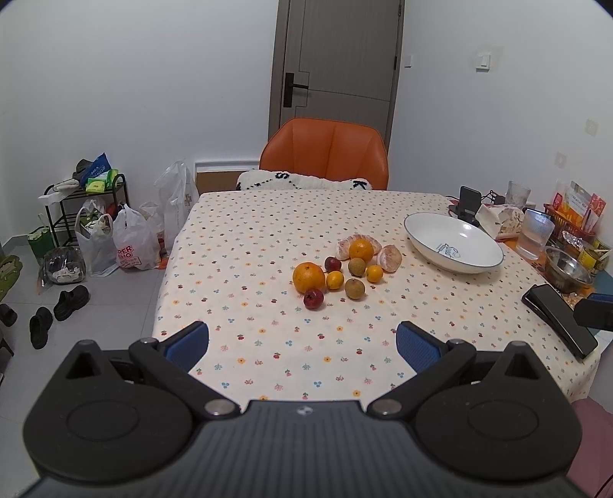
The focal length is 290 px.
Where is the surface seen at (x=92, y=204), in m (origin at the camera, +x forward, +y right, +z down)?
(1.420, -1.343, -0.326)

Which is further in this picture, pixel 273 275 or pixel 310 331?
pixel 273 275

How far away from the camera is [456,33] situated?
102.1cm

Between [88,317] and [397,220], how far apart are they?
149.7 centimetres

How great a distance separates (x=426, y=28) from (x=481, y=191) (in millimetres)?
1122

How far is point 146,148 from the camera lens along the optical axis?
157.1cm

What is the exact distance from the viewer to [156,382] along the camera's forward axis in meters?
0.07

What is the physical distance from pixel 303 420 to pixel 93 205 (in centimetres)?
193.8

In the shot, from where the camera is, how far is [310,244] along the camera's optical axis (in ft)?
1.57

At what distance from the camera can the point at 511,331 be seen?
1.047 feet

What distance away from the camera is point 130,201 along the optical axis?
171.6 cm

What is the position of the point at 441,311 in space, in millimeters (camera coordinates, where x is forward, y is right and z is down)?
(355, 189, 76)

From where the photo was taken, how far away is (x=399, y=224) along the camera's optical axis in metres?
0.59

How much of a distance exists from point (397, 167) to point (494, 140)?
0.88 m

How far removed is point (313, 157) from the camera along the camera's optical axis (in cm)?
102.8

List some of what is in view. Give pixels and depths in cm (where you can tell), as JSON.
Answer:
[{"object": "orange chair", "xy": [324, 155], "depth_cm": 102.8}, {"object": "black phone", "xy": [558, 318]}, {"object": "empty white bowl", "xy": [452, 242], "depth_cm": 52.2}]

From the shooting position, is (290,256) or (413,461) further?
(290,256)

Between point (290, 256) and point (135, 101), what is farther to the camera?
point (135, 101)
